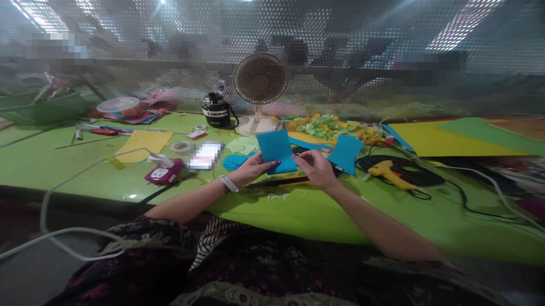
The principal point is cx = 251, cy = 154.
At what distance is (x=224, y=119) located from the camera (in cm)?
56.7

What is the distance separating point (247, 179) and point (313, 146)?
337mm

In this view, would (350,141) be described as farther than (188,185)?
Yes

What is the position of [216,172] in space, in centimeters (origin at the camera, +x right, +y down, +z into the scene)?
(-10.9, 7.4, 40.8)

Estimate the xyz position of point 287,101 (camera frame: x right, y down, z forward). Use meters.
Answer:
(0.220, -0.431, 0.811)

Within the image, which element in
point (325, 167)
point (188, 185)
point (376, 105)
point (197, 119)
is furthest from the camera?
point (376, 105)

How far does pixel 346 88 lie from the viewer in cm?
119.9

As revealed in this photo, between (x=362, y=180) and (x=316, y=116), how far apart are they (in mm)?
414

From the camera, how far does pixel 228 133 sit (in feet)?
1.91

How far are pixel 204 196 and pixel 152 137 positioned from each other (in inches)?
17.55

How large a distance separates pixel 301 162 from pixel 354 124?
0.45m

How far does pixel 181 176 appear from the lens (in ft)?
1.27

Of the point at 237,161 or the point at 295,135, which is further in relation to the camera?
the point at 295,135

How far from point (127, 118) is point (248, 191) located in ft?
2.39

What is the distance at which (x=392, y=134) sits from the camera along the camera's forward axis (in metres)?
0.56

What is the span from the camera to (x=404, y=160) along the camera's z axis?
18.11 inches

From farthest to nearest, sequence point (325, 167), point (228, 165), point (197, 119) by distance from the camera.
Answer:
point (197, 119)
point (228, 165)
point (325, 167)

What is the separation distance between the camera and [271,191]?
1.169 feet

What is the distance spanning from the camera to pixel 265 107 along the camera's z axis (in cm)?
72.3

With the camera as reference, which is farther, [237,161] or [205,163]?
[237,161]

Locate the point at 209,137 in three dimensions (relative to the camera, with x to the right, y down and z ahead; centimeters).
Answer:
(-17.9, -9.4, 55.5)

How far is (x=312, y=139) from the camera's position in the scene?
549mm

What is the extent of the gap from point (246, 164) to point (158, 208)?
208mm
